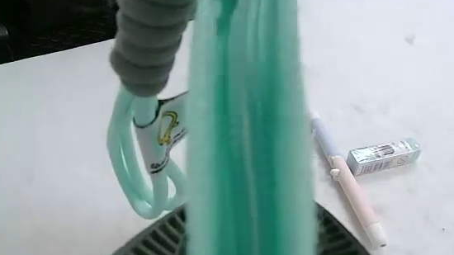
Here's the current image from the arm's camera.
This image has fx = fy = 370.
- Can you estimate how far the small rectangular box at (384, 155) is from the smooth white-and-pink pen at (347, 181) in millimetres?
- roughly 41mm
- how wide would u say the small rectangular box at (384, 155) is
In millimetres, please.
- About 20mm across.
- please estimate depth for the small rectangular box at (384, 155)
In millimetres, please.
- The depth is 305mm.
